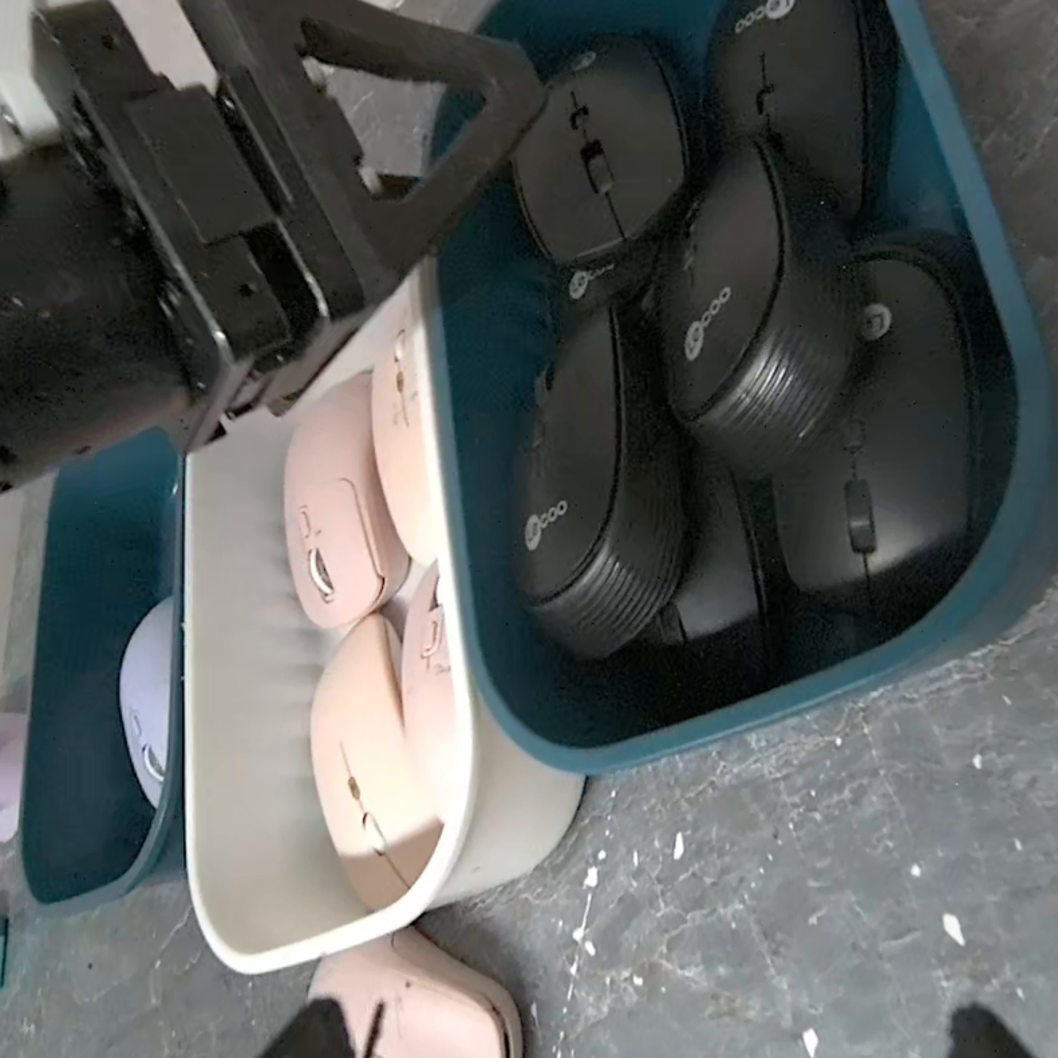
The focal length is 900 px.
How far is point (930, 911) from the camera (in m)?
0.226
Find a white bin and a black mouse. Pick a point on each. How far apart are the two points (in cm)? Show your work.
White bin: at (280, 912), depth ~ 33.1 cm
Black mouse: at (806, 58), depth ~ 26.0 cm
Gap in the image plane ~ 31.5 cm
Depth gap = 33.1 - 26.0 = 7.1 cm
Total distance = sqrt(gap in the image plane**2 + depth gap**2) = sqrt(31.5**2 + 7.1**2) = 32.3 cm
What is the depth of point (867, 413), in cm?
22.5
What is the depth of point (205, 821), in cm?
33.7
